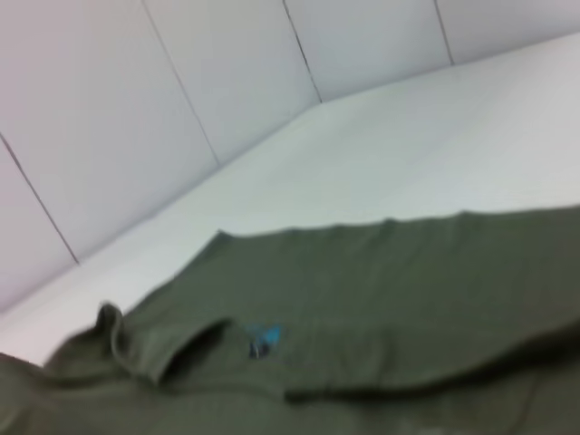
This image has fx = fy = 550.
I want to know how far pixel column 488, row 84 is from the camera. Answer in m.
0.922 m
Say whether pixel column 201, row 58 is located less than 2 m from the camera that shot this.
yes
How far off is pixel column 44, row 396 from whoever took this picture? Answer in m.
0.527 m
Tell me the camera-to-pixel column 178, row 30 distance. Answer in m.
1.132 m
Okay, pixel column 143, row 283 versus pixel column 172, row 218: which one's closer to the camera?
pixel column 143, row 283
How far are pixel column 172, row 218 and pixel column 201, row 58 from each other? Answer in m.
0.391 m
